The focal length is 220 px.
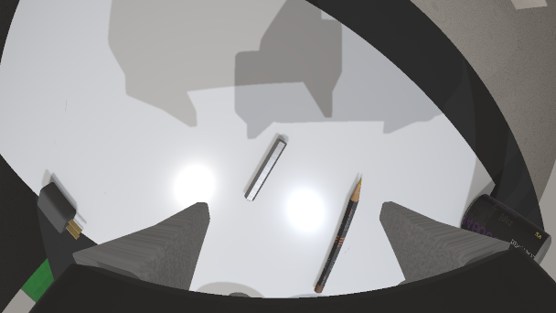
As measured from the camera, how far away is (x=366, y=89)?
0.488 ft

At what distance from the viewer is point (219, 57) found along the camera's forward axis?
134 millimetres

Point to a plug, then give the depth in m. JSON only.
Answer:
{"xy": [58, 210], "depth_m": 0.133}

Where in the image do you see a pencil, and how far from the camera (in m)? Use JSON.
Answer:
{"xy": [339, 238], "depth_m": 0.177}

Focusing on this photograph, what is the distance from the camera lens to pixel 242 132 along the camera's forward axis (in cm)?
15.1

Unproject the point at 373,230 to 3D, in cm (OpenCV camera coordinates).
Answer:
(9.1, 7.0, 18.8)

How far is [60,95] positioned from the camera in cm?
12.4

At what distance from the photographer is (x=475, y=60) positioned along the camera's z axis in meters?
0.989

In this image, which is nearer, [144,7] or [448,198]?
[144,7]

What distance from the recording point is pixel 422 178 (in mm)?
177

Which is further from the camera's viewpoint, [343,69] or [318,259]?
[318,259]

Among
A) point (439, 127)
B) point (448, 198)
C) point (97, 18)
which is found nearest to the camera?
point (97, 18)

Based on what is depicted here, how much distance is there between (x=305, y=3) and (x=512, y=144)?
33.0cm

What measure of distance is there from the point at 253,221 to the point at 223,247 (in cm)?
3.9

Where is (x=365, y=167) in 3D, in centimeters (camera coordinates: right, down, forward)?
(7.0, 0.8, 16.7)

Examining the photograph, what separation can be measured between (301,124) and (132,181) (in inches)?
5.67

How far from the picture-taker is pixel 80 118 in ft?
0.437

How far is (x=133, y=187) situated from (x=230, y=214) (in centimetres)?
8.6

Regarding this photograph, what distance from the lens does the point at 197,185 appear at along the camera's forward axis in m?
0.160

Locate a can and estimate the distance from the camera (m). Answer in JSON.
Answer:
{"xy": [506, 226], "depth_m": 0.136}
